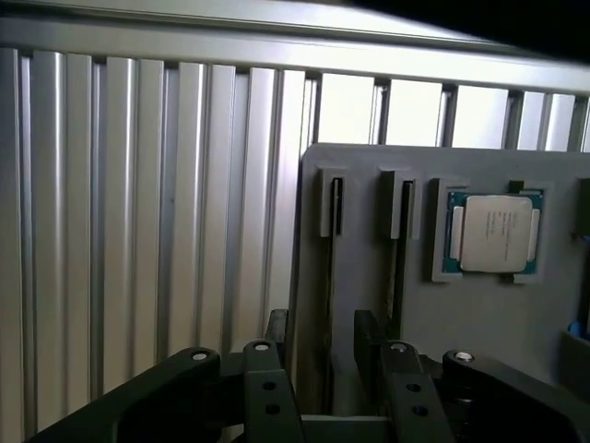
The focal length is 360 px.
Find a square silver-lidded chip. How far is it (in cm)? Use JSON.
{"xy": [495, 233], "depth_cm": 19.7}
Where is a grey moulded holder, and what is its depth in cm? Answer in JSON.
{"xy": [479, 323], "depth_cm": 21.8}
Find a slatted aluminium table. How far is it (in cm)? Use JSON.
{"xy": [139, 232], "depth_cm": 21.3}
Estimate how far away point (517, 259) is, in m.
0.199
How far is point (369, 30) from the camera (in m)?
0.203
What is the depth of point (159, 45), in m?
0.203
